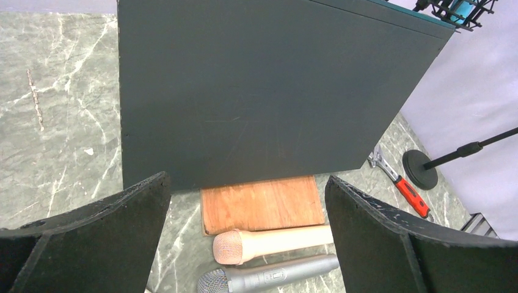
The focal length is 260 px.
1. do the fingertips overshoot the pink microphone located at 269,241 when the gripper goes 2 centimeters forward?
no
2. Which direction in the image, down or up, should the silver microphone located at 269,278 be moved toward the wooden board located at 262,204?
up
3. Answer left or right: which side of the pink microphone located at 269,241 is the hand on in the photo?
left
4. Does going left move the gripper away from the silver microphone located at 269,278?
yes
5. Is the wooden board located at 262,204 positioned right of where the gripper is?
yes
